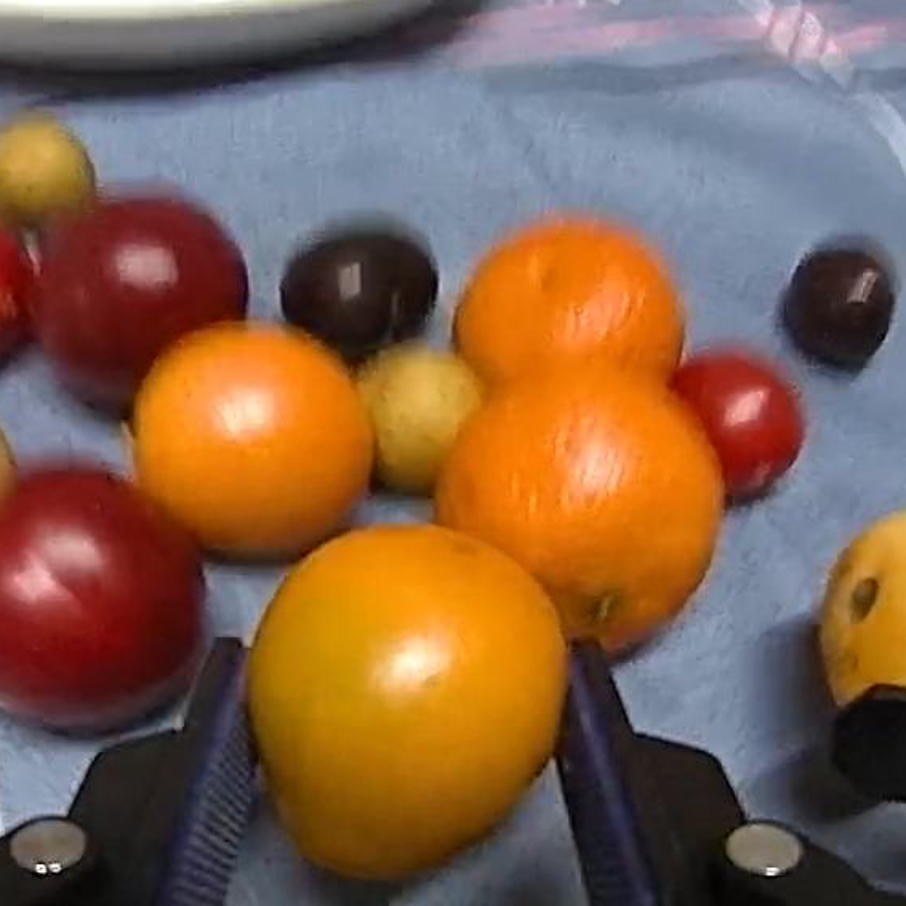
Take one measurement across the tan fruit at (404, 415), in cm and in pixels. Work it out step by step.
Physical size ≈ 2.3 cm
Edges: (376, 465), (442, 351)
Size in pixels = √((442 - 376)² + (465 - 351)²) = 132 px
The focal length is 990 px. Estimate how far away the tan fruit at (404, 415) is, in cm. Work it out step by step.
Depth = focal length × physical size / size in pixels = 990 × 2.3 / 132 = 17.2 cm
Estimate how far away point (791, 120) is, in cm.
28.8
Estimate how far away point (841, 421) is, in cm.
21.1
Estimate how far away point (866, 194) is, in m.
0.270
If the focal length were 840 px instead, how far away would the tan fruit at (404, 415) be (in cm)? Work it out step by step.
Depth = focal length × physical size / size in pixels = 840 × 2.3 / 132 = 14.6 cm
